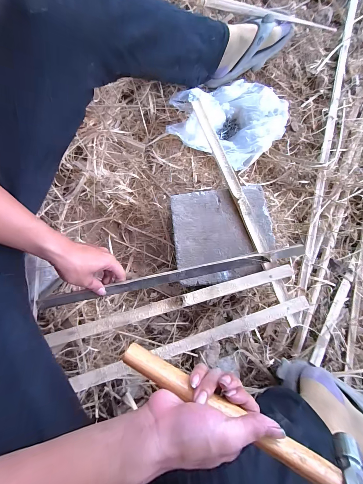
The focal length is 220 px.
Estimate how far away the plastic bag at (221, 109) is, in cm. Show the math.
Opposite edges: (166, 127), (285, 126)
True span ~ 30.6 cm
Apparent span = sqrt((285 - 166)**2 + (127 - 126)**2) = 119 px
Distance from the camera = focal length * true span / apparent span = 220 * 30.6 / 119 = 56.6 cm
